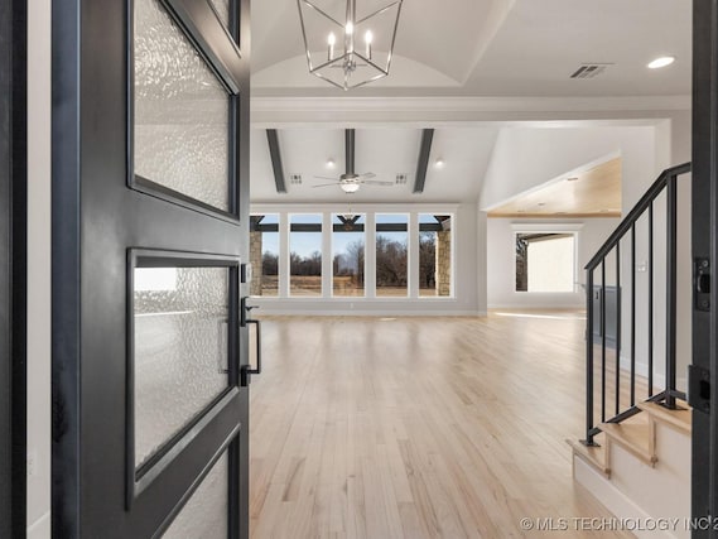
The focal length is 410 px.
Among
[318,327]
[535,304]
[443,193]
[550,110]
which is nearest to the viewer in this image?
[550,110]

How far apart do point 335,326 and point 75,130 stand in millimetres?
7993

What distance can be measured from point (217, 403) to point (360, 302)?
30.2 feet

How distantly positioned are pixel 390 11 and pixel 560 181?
13.6 ft

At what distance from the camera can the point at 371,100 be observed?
428 centimetres

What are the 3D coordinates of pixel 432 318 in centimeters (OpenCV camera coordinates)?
(170, 115, 963)

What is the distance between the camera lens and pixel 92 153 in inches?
21.2

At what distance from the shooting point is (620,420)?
2167mm

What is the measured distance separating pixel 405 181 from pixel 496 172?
6.47 ft

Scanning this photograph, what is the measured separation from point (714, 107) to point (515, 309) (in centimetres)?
1173

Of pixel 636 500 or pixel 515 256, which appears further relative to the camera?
pixel 515 256

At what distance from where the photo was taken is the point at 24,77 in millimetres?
507

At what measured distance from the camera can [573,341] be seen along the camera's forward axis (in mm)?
6772

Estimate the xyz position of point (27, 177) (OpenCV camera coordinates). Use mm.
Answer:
(-430, -119, 516)

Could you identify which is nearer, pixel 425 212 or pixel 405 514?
pixel 405 514

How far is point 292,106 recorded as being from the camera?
14.2ft

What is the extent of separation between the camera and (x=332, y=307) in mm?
10233

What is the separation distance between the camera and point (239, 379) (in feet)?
3.95

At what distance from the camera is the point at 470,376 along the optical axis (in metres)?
4.49

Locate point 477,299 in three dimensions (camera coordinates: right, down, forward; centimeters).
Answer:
(288, 74, 1007)

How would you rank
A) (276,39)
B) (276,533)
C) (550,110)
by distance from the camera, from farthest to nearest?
1. (550,110)
2. (276,39)
3. (276,533)

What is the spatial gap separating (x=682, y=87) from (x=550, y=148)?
252 centimetres
